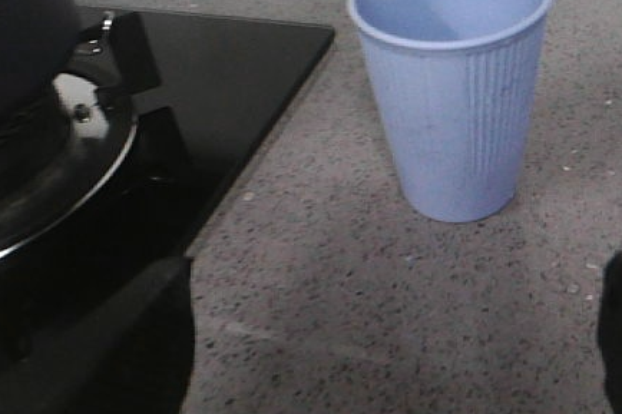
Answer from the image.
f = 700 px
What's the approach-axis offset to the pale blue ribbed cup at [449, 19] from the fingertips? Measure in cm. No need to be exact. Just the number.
22

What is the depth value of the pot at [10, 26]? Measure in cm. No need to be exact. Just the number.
31

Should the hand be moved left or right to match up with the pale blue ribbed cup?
right

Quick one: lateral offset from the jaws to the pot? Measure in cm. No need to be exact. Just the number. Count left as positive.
+17

